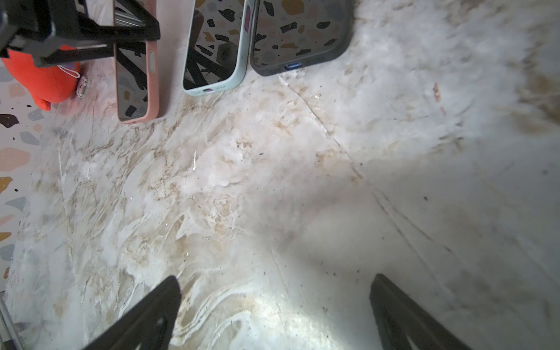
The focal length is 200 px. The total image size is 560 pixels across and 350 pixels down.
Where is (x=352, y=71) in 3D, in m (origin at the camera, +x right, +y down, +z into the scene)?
(0.046, -0.058, 0.119)

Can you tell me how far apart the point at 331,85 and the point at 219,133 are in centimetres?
9.8

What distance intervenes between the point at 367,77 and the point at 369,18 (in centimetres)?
3.6

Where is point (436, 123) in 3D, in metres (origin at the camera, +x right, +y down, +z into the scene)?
(0.077, -0.023, 0.095)

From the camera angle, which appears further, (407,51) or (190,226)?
(190,226)

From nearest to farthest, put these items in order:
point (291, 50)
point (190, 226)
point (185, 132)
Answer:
point (291, 50) < point (190, 226) < point (185, 132)

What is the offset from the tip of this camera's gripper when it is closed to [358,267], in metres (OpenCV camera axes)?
(0.044, -0.004, 0.008)

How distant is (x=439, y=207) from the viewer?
90 mm

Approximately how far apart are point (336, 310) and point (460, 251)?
0.064m

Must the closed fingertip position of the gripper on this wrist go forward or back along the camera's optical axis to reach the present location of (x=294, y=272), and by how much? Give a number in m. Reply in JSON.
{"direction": "forward", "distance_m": 0.025}

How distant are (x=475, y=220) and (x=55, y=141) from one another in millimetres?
661

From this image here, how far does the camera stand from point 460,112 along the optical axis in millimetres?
91

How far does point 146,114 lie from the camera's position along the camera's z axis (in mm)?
203

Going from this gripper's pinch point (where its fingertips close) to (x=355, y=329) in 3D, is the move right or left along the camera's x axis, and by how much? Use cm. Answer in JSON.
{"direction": "right", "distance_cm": 4.1}

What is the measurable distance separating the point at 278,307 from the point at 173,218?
0.401 ft

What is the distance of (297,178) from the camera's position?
127 millimetres

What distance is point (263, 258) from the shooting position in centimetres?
13.1

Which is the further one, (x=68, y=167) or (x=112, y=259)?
(x=68, y=167)

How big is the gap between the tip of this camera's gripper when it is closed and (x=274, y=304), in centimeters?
3.8

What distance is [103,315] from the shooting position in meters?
0.221

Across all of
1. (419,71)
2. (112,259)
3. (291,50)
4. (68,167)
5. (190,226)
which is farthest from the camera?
(68,167)

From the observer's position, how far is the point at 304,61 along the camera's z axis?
131mm

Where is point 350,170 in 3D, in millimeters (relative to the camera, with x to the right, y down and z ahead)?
(42, -2, 112)

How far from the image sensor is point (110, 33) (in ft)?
0.510

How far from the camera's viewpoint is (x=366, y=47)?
0.117m

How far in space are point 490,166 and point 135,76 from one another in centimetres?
28.9

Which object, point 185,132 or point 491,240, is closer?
point 491,240
